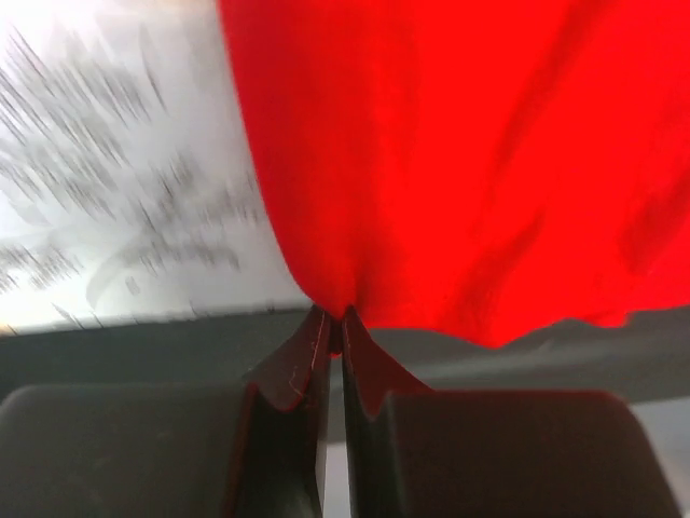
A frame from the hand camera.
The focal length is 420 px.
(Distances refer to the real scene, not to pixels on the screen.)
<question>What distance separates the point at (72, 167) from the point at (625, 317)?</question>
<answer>8.1 inches</answer>
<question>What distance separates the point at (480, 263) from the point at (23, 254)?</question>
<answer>5.5 inches</answer>
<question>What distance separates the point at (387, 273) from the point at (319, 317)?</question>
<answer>1.1 inches</answer>
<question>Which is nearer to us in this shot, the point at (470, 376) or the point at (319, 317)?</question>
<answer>the point at (319, 317)</answer>
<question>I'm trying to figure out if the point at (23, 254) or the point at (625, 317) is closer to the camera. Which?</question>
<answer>the point at (23, 254)</answer>
